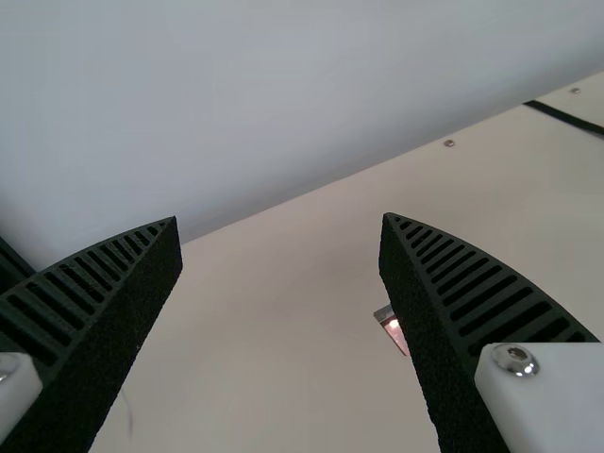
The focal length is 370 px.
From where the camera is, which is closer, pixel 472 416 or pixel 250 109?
pixel 472 416

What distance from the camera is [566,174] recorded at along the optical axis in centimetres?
46.6

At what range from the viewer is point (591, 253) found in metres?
0.375

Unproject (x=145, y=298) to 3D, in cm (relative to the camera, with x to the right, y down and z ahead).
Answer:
(-4.6, 2.3, 10.9)

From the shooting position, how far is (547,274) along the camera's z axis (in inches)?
14.36

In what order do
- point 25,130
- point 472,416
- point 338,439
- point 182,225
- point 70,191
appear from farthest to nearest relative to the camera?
point 182,225 > point 70,191 > point 25,130 > point 338,439 > point 472,416

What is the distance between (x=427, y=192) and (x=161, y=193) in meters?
0.340

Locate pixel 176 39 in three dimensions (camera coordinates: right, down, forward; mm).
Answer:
(-129, -187, 377)

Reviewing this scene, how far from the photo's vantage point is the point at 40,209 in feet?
1.349

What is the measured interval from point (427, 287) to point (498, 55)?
2.023 ft

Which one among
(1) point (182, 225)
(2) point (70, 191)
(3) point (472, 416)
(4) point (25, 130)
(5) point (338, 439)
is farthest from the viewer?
(1) point (182, 225)

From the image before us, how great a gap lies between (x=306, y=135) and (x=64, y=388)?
46.4 centimetres

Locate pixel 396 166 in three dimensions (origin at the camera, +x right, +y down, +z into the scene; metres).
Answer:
(0.134, -0.076, 0.520)

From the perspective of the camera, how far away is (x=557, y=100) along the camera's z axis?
0.595 meters

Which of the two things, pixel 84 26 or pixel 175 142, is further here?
pixel 175 142

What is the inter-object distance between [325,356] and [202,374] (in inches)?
4.49

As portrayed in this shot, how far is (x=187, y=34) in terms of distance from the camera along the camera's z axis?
37.8 cm

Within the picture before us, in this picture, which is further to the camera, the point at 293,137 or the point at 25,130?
the point at 293,137

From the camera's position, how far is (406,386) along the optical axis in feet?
1.004

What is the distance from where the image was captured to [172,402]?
321 mm

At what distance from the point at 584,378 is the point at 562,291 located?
1.156 ft

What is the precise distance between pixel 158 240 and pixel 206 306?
0.958 feet

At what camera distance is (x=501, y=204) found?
44.2cm
